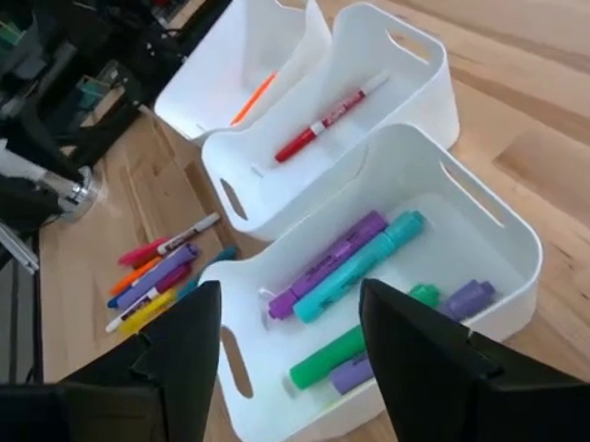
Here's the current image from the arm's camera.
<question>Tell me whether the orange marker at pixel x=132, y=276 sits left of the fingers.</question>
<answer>Yep</answer>
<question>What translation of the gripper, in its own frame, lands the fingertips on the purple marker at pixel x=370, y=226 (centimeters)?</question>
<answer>In the gripper frame, the offset from the fingertips to the purple marker at pixel x=370, y=226 is 7.6 centimeters to the right, 5.5 centimeters down and 19.7 centimeters forward.</answer>
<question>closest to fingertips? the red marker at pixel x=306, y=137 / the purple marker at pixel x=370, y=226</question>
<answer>Of the red marker at pixel x=306, y=137 and the purple marker at pixel x=370, y=226, the manipulator's fingertips sit nearer to the purple marker.</answer>
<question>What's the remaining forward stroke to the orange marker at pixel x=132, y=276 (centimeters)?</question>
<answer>Along the gripper's pointing direction, the orange marker at pixel x=132, y=276 lies ahead of the fingertips by 34.5 centimeters.</answer>
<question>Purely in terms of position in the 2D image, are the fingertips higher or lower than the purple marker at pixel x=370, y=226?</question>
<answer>The fingertips are lower in the 2D image.</answer>
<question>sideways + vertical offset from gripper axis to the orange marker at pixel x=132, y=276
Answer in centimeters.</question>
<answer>In the tool frame, pointing the fingers straight at the orange marker at pixel x=132, y=276 calls for a shift of 16.2 centimeters to the left and 17.6 centimeters down.</answer>
